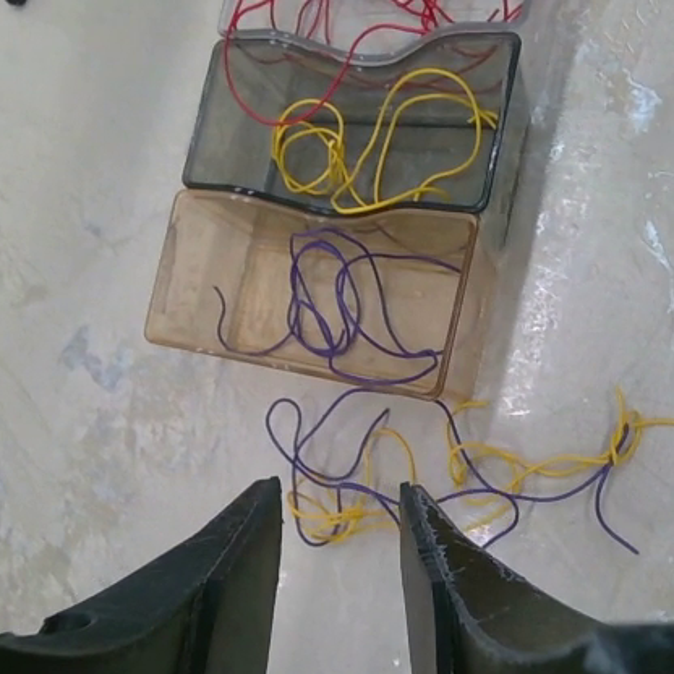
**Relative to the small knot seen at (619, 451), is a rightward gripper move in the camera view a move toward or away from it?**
Toward.

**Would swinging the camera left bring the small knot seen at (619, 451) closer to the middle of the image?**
No.

